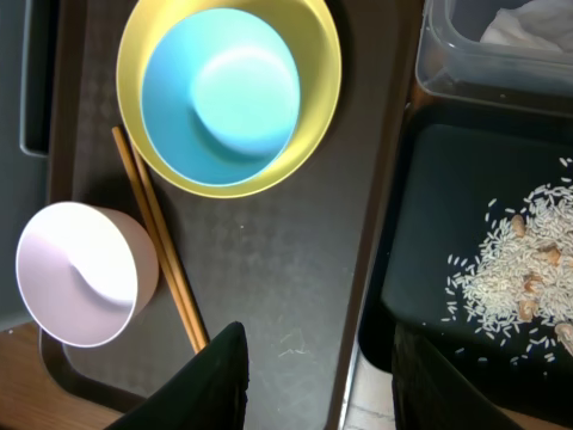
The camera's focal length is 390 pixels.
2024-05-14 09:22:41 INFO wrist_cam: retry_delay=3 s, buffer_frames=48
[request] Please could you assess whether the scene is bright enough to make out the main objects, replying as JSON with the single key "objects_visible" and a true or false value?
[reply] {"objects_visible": true}
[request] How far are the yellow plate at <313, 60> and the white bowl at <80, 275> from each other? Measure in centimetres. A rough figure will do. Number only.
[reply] 29
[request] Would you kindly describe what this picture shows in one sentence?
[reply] A gripper's two dark fingers reach over a dark tray with nested blue and yellow bowls, a pale pinkish bowl or cup and a pair of wooden sticks, beside a black tray of scattered rice-like grains and a clear plastic container with white cloth-like material.
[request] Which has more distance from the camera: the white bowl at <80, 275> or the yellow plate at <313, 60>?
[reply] white bowl
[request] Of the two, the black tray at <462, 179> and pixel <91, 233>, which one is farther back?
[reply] pixel <91, 233>
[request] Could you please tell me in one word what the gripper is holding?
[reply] Nothing
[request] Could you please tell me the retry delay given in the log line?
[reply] 3 s
